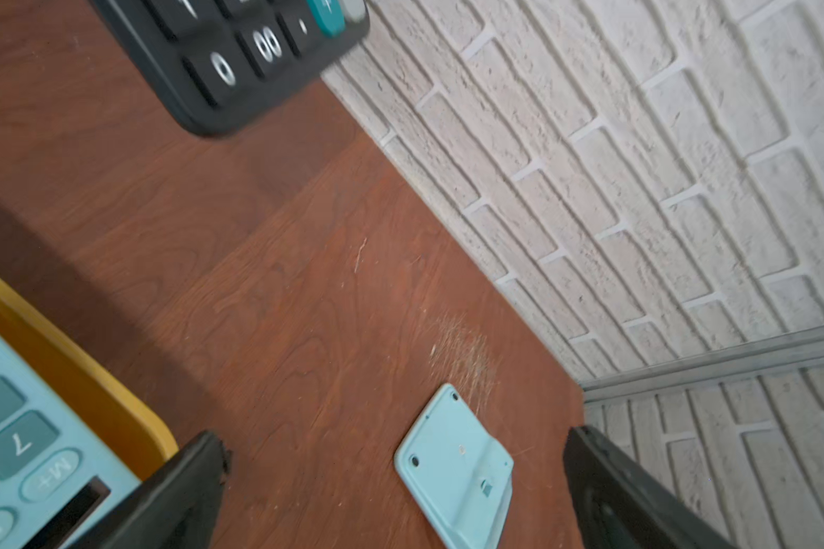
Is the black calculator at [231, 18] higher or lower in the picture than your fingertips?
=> In the picture, the black calculator at [231, 18] appears higher than the fingertips.
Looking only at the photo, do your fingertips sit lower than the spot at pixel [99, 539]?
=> No.
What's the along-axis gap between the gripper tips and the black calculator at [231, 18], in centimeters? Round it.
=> The black calculator at [231, 18] is 10 cm ahead.
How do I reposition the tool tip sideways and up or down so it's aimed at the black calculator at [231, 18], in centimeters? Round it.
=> Jog 7 cm left and 10 cm up.
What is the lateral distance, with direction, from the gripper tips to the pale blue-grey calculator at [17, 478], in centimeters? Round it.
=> 14 cm left, roughly.
